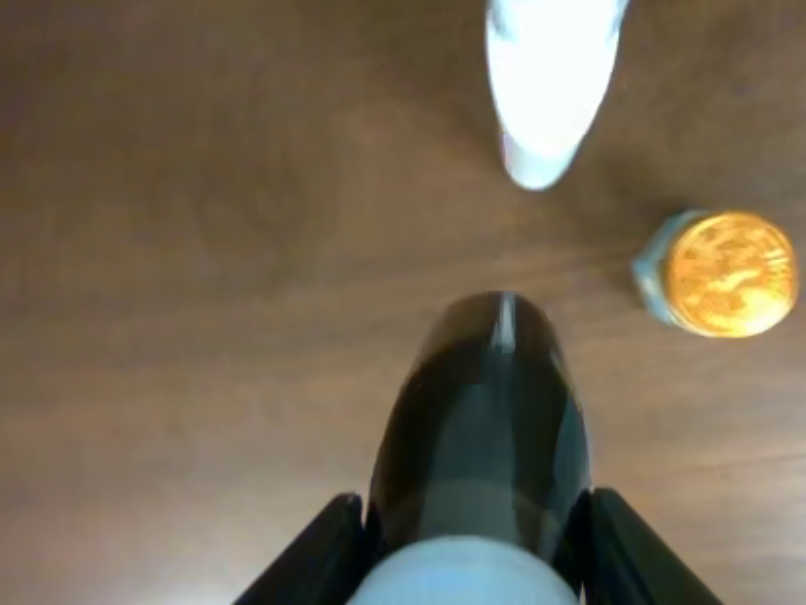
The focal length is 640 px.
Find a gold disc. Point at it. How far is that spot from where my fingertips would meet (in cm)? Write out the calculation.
Where the fingertips would meet: pixel (475, 524), depth ≈ 9.5 cm
Gold disc: pixel (728, 268), depth ≈ 19.3 cm
Forward = object depth - fingertip depth = 19.3 - 9.5 = 9.8 cm
Right of the fingertips ≈ 7.6 cm
Down from the fingertips ≈ -4.3 cm
Distance = √(forward² + right² + down²) = √(9.8² + 7.6² + (-4.3)²) = 13.1 cm
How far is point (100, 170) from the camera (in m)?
0.260
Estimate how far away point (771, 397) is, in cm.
24.6
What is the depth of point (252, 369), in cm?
25.9
